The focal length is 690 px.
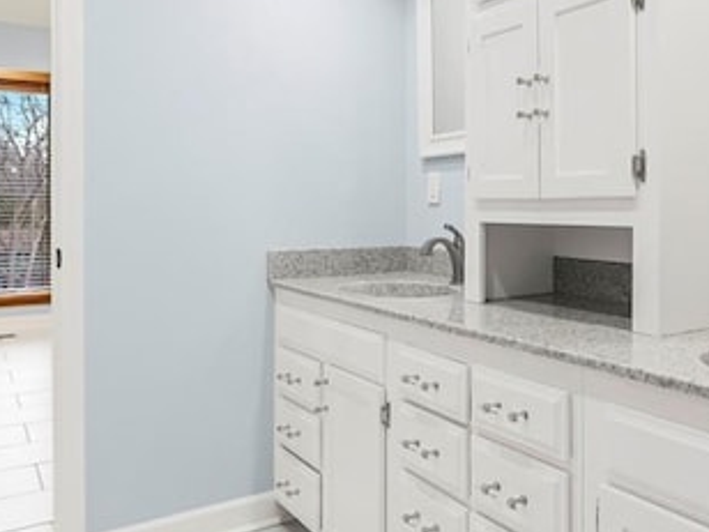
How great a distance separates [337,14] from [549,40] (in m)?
1.26

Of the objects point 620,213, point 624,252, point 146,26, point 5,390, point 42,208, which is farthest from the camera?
point 42,208

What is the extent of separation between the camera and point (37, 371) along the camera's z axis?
523 centimetres

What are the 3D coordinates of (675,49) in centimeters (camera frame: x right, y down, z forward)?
(72, -49, 146)

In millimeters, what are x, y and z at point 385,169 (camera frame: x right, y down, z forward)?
(141, -414, 2930)

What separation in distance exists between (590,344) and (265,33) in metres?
1.81

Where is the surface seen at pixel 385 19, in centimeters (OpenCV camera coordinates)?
(14, -104, 287)

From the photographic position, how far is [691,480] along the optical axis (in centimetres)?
111

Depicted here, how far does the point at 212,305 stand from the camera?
2.60 m

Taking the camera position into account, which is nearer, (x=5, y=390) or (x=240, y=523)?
(x=240, y=523)

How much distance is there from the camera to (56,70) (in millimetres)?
2330

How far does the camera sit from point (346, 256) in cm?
284

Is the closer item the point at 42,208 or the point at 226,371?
the point at 226,371

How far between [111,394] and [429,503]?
1216 millimetres

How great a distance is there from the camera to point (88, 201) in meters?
2.37

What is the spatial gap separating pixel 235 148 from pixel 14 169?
4870 millimetres

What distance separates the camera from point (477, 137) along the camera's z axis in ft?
6.58

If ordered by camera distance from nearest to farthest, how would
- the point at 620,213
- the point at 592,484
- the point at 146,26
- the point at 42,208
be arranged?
the point at 592,484
the point at 620,213
the point at 146,26
the point at 42,208

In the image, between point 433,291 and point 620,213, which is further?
point 433,291

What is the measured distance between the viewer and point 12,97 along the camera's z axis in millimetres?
6596

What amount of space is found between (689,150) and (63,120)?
6.22 feet

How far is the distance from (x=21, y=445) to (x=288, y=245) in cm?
192

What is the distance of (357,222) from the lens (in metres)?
2.88
